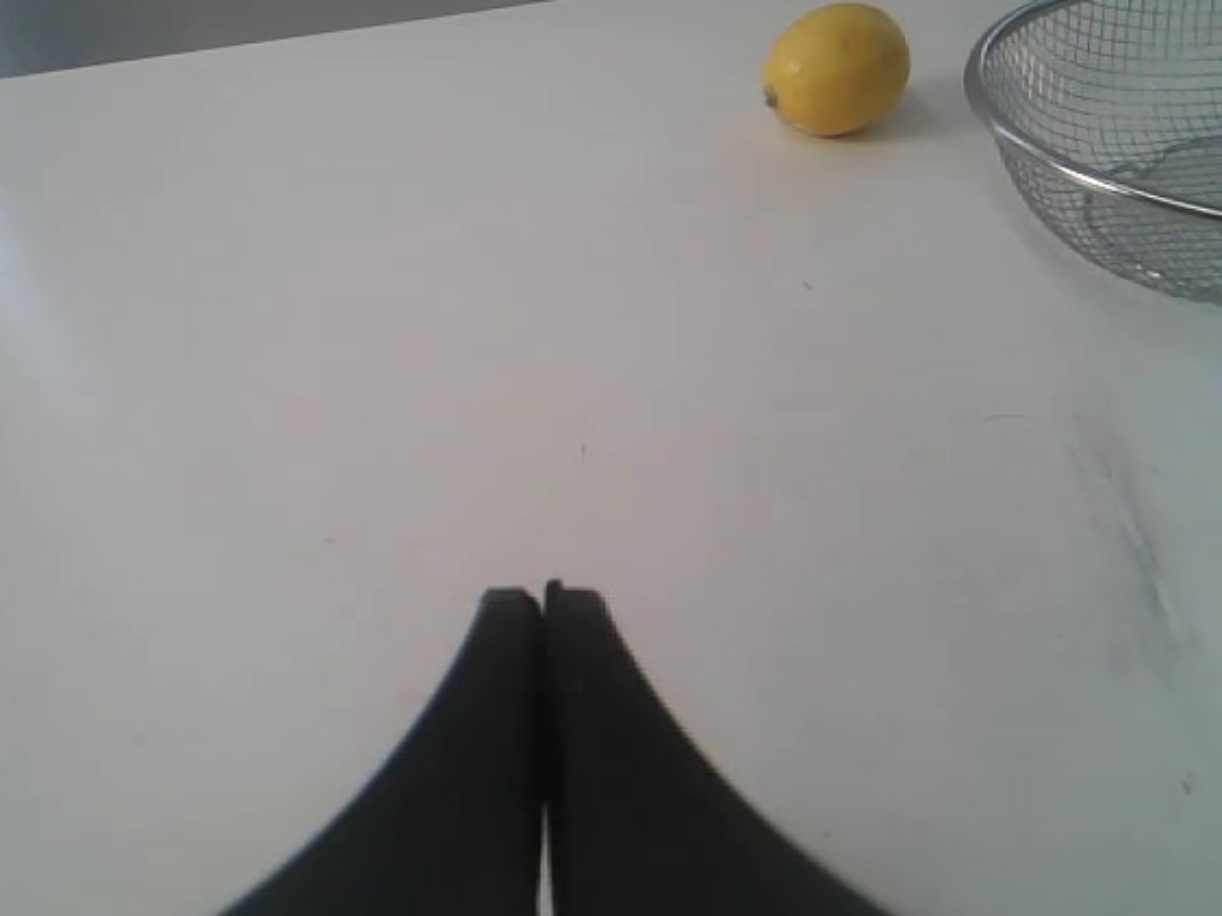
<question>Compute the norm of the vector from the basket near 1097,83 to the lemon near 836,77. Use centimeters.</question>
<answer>10.1 centimetres.</answer>
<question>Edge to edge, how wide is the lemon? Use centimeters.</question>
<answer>6.1 centimetres.</answer>
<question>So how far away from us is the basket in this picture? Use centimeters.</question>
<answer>43.7 centimetres.</answer>
